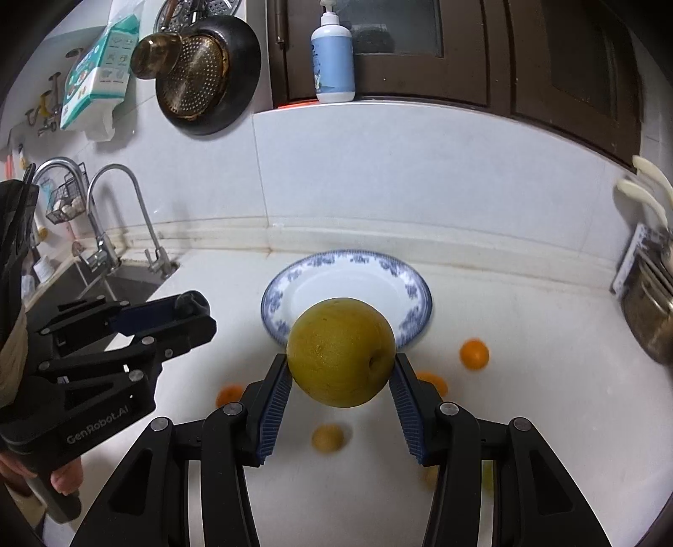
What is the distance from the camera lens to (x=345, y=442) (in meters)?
0.197

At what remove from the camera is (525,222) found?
1.081ft

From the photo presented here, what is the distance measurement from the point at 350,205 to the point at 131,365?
36.7cm

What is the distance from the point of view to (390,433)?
0.201m

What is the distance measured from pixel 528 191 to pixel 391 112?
0.236 m

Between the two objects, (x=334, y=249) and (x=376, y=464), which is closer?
(x=376, y=464)

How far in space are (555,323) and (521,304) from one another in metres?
0.065

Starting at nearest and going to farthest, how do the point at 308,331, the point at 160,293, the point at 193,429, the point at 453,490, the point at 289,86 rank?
the point at 453,490 → the point at 193,429 → the point at 308,331 → the point at 289,86 → the point at 160,293

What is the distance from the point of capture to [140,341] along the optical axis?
0.312 ft

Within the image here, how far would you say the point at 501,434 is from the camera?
6.1 centimetres

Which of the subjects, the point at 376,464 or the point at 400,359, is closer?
the point at 400,359

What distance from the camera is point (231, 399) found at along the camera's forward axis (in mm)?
197

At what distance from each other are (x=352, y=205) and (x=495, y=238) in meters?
0.240

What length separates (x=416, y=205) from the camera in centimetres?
36.7

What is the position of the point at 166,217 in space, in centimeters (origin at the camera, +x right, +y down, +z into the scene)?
(-40.2, -16.7, 48.6)

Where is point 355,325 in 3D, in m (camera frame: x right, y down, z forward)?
(0.006, 0.013, 0.097)

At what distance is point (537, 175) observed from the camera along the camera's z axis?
27.8 cm
